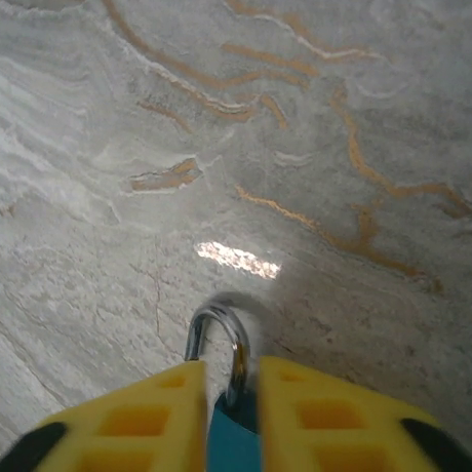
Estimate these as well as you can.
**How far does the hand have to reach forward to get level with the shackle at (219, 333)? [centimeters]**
I'd say 1.5 centimeters.

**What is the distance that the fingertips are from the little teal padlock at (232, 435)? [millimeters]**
18 millimeters away.

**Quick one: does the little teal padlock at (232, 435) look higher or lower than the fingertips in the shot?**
In the shot, the little teal padlock at (232, 435) appears lower than the fingertips.

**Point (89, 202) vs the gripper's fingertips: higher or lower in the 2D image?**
In the 2D image, point (89, 202) appears higher than the gripper's fingertips.

